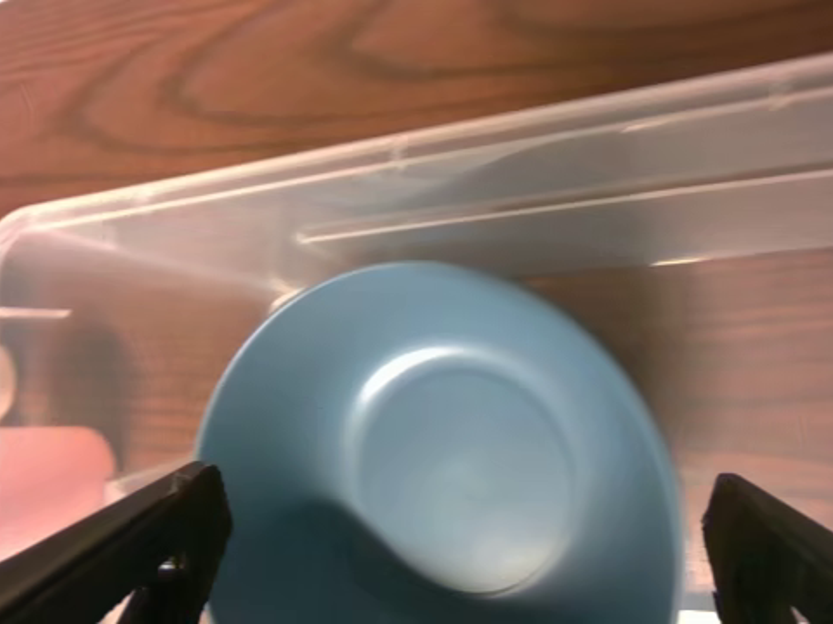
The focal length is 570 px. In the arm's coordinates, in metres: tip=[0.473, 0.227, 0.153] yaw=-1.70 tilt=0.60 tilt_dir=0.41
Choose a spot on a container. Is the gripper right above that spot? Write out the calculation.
Container: pixel (754, 271)
Going straight down, the gripper lands at: (582, 418)
Offset right in the picture ≈ 0.067 m
Offset up in the picture ≈ 0.059 m
Picture right, in the arm's axes = (cos(yaw), sin(yaw)) = (cos(-1.70), sin(-1.70)) = (-0.129, -0.992)
Picture up, in the arm's axes = (-sin(yaw), cos(yaw)) = (0.992, -0.129)
Move = offset right × picture right + offset up × picture up = 0.067 × (-0.129, -0.992) + 0.059 × (0.992, -0.129) = (0.050, -0.074) m
New position = tip + move = (0.473, 0.227) + (0.050, -0.074) = (0.523, 0.153) m
Distance to move = √(0.050² + (-0.074)²) = 0.089 m
Lined up (within 0.02 m)? 0.089 ≥ 0.02, so no
